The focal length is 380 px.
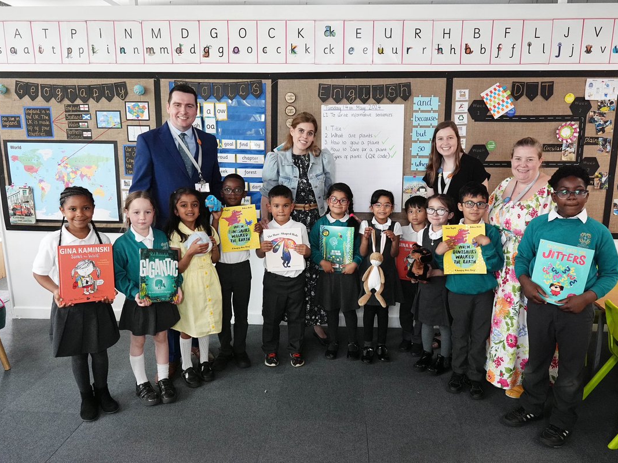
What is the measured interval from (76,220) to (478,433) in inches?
103

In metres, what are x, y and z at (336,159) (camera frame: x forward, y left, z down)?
(3.57, -0.27, -0.68)

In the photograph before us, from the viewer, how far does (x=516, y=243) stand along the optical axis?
233 centimetres

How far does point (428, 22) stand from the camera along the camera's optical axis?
326cm

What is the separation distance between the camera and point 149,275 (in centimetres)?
233

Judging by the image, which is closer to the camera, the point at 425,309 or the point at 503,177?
the point at 425,309

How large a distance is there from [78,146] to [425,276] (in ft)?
11.3

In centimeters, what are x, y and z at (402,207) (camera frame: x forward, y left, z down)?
(361, -90, -23)

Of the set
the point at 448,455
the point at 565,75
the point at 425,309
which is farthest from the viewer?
the point at 565,75

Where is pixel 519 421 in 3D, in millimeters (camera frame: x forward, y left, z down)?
(2211, -1259, 1135)

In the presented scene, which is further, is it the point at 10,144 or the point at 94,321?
the point at 10,144

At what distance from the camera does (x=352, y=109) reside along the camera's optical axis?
3.47 metres

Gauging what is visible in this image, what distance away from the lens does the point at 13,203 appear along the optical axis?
386 cm

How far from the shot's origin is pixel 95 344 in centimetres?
226

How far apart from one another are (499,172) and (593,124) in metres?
0.89

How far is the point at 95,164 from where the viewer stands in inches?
147

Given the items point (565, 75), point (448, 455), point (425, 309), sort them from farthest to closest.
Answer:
1. point (565, 75)
2. point (425, 309)
3. point (448, 455)

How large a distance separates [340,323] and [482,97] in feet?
8.25

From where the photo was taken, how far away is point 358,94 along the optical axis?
135 inches

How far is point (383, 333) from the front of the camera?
3.05m

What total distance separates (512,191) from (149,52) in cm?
330

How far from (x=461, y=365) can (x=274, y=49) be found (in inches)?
119

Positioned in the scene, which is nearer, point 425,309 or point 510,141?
point 425,309
